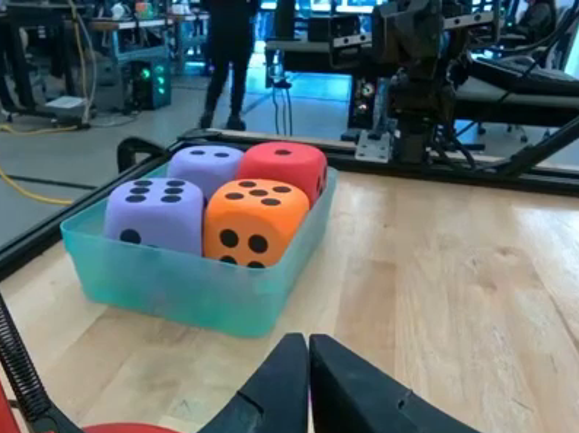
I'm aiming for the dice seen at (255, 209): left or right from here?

left

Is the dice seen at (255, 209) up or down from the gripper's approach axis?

down

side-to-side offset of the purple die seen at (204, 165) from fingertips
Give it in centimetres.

6.8cm left

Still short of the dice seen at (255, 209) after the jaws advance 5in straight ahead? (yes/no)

yes

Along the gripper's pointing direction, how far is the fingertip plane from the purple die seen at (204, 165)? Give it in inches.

14.9in

